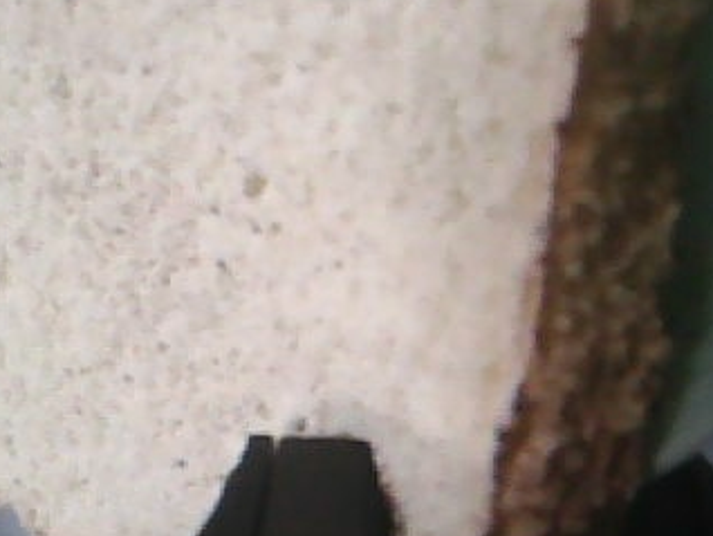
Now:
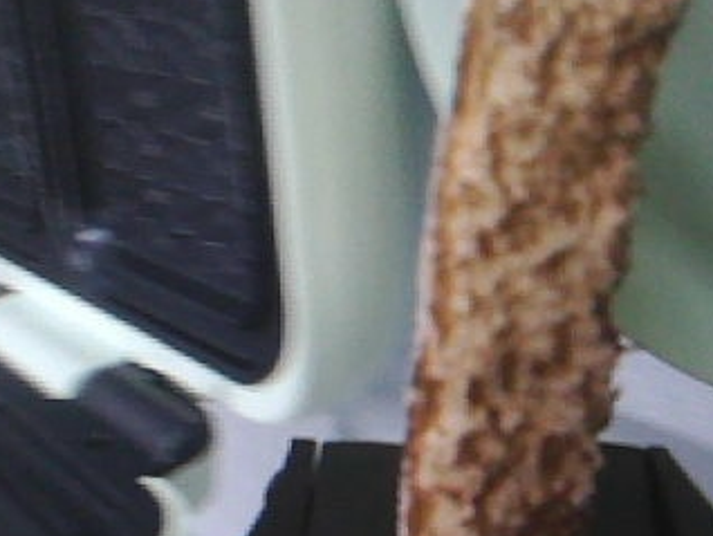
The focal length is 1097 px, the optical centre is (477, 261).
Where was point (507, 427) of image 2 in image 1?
moved
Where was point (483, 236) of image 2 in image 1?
moved
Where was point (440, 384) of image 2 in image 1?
moved
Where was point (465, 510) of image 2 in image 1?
moved
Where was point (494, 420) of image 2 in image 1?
moved
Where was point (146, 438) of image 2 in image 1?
out of view
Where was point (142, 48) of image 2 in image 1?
out of view
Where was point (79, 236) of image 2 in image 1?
out of view
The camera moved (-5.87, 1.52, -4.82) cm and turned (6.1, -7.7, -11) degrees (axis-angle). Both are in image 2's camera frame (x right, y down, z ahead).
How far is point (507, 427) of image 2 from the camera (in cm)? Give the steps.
Match in image 1: it moved, so can't triangulate
Depth ≈ 8.1 cm
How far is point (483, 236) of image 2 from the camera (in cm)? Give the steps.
Match in image 1: it moved, so can't triangulate
Depth ≈ 7.8 cm
